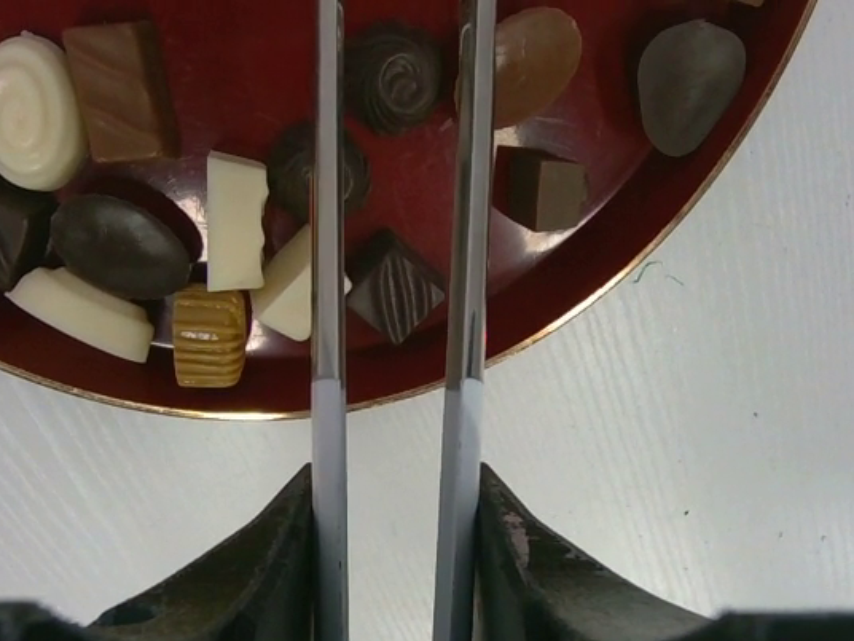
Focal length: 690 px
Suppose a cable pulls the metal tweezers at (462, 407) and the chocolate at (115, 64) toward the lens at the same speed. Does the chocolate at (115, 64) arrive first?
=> no
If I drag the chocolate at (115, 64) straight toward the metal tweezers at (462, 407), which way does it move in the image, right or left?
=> right
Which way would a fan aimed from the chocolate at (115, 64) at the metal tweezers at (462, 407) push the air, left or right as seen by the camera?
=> right
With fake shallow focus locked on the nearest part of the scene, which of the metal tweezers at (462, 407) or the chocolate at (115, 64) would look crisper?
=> the metal tweezers
